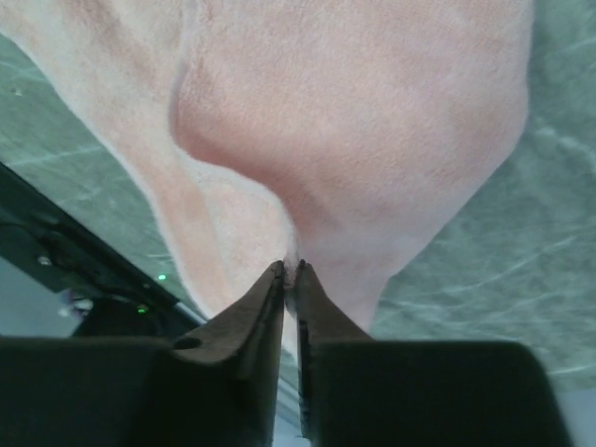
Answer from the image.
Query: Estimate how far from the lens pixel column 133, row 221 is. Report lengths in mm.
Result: 294 mm
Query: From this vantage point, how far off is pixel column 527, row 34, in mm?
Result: 142 mm
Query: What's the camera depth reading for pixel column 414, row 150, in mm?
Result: 179 mm
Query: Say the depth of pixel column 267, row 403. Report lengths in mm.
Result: 94 mm
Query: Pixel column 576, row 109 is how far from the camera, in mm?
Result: 168 mm
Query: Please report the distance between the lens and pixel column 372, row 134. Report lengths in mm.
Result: 181 mm
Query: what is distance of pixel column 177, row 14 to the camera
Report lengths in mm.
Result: 174 mm
